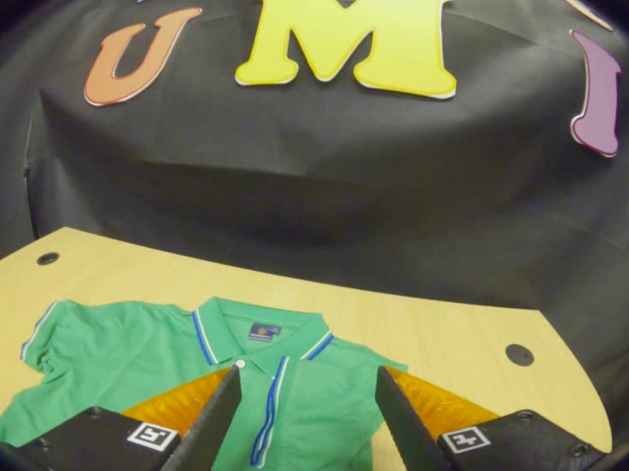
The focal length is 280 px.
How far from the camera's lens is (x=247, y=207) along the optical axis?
461 mm

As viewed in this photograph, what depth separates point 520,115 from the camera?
0.917 ft

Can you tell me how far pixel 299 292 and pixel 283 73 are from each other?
0.40m

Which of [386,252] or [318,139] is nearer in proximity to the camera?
[318,139]

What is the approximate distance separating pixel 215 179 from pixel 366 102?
28.3 cm

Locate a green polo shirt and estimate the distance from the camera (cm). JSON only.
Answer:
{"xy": [138, 359], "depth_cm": 22.0}

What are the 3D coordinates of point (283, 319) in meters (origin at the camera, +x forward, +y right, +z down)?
(0.335, -0.040, 0.122)

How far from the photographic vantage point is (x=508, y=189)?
34.8cm

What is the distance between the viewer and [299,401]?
0.699 ft

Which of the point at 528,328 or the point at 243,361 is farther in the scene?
the point at 528,328

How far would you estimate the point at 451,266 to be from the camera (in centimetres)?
43.6

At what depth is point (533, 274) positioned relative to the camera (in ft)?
1.29

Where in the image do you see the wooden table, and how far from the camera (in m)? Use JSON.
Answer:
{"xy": [447, 333], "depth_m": 0.347}

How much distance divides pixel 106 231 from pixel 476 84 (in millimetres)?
836

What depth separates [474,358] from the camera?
293 millimetres

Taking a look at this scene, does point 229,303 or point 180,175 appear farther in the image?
point 180,175

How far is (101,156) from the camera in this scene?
455 mm

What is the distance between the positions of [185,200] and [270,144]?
0.21 meters

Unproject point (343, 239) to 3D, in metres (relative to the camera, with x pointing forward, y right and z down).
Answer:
(0.457, 0.048, 0.008)
